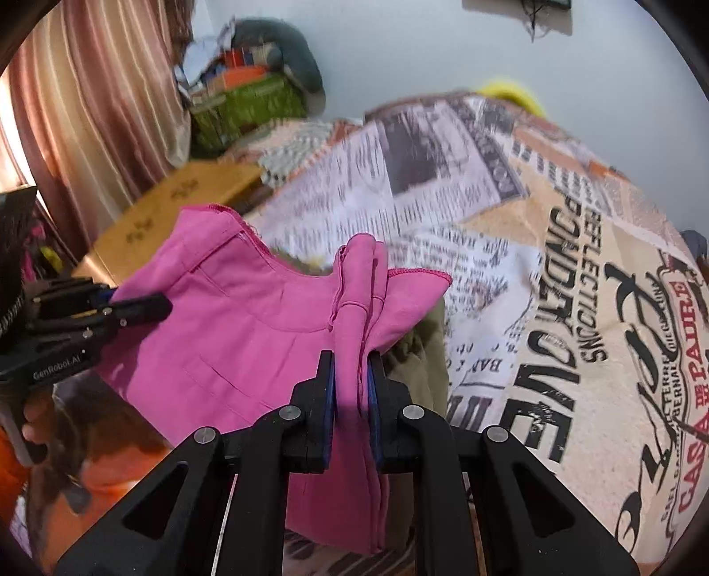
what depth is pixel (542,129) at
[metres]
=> approximately 0.277 m
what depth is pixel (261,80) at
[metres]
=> approximately 0.940 m
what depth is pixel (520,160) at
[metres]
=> approximately 0.251 m
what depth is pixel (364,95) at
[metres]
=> approximately 1.069 m
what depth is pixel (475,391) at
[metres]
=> approximately 0.147 m
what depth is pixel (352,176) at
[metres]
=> approximately 0.327 m
